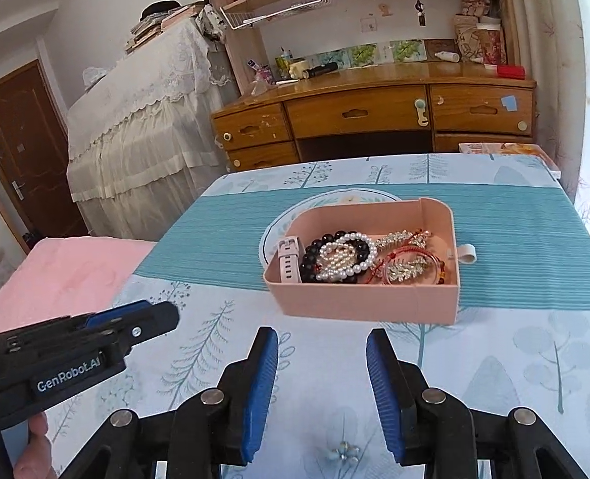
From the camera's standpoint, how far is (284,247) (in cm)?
35.1

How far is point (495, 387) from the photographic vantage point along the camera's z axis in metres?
0.194

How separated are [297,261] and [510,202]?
0.313 metres

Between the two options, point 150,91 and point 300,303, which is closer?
point 300,303

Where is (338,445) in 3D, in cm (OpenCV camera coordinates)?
(3.1, 16.1, 20.6)

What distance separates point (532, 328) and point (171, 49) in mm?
1761

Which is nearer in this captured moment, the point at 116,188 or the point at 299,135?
the point at 299,135

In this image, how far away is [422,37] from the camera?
122.5 centimetres

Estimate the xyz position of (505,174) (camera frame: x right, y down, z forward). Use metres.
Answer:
(0.342, -0.114, 0.422)

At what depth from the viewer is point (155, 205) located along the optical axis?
5.770 feet

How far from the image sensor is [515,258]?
0.289 m

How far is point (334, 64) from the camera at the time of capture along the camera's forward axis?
4.826 ft

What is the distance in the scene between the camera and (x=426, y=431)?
0.204ft

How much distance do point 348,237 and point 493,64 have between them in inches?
46.90

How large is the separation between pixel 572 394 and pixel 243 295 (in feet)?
1.225

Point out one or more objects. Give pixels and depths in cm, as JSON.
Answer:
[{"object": "tray", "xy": [358, 305], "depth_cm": 29.0}, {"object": "small trinket", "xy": [342, 449], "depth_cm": 20.1}]

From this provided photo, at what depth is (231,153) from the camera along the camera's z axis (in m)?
1.444

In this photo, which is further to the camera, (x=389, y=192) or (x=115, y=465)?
(x=389, y=192)
